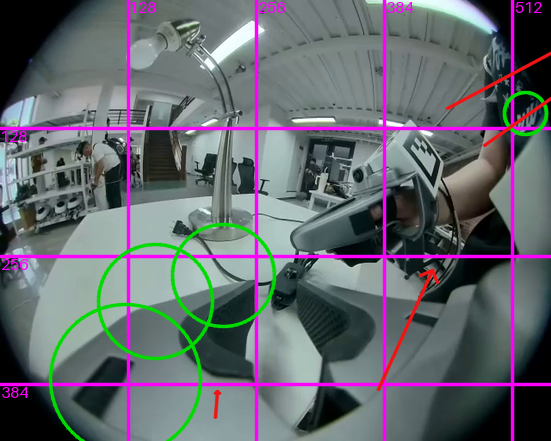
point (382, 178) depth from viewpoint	0.4 feet.
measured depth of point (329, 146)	13.5 feet.
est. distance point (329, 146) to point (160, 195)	17.5 feet.
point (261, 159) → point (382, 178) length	11.6 feet.
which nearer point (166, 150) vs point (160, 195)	Point (160, 195).
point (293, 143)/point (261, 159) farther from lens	Point (293, 143).
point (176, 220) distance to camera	0.9 feet.
